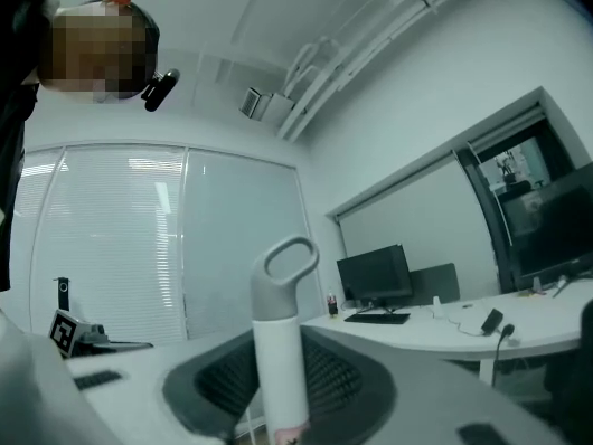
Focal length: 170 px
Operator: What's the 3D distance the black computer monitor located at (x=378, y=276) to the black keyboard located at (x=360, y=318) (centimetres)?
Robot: Around 32.7 cm
